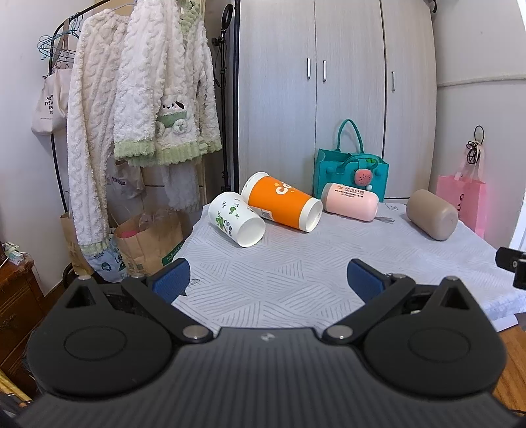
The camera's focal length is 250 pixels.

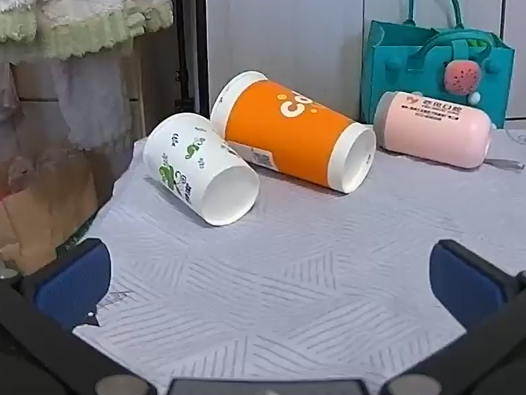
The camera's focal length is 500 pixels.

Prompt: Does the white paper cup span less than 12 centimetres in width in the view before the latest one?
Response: yes

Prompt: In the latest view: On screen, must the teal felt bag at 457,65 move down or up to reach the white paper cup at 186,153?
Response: down

